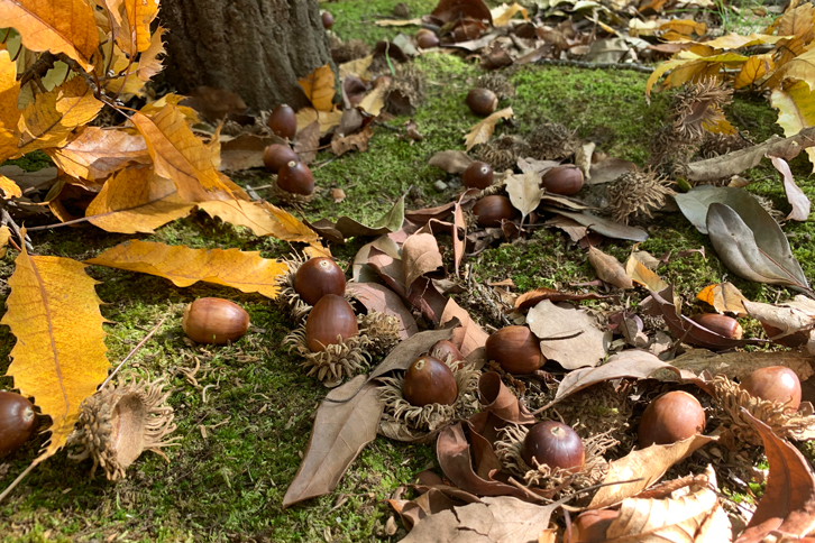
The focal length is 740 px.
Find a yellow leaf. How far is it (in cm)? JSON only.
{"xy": [197, 265], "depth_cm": 26.2}
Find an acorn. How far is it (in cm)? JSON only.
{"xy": [214, 321], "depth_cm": 25.3}
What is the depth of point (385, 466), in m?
0.23
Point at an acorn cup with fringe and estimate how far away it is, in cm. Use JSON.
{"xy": [124, 424], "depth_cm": 21.8}
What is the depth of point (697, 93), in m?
0.32
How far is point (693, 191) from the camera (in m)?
0.32
